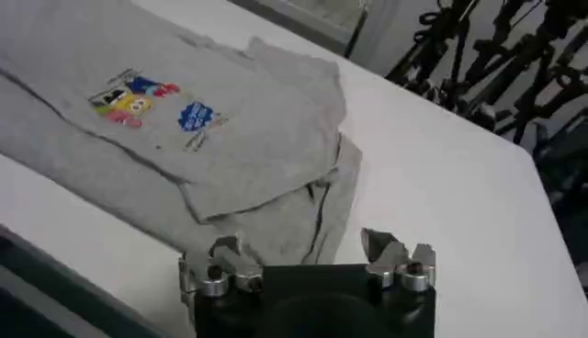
Estimate the camera's range to the point at (311, 212). Reply in plain English.
325 millimetres.

The point at (145, 241) — depth? Reply in plain English.
Close to 253 millimetres.

Taking the point at (162, 206) as the reference, how far behind it is the point at (369, 110) in depth? Reply in plain English.
That's about 243 millimetres.

What's the spatial distance between the point at (311, 212) and the point at (369, 110)? Reply in plain English.
Just about 269 millimetres.

